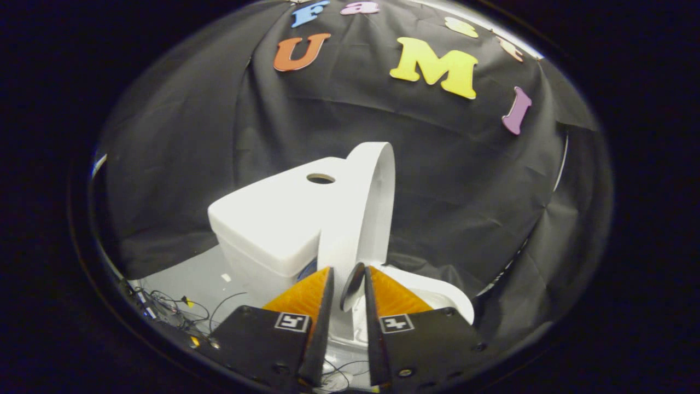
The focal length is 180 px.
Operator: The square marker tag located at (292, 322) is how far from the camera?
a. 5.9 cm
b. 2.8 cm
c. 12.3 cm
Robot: a
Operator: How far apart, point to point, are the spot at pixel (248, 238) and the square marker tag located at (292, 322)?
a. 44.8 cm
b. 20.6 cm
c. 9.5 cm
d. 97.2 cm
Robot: c
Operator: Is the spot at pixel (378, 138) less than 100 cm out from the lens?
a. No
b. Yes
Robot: b
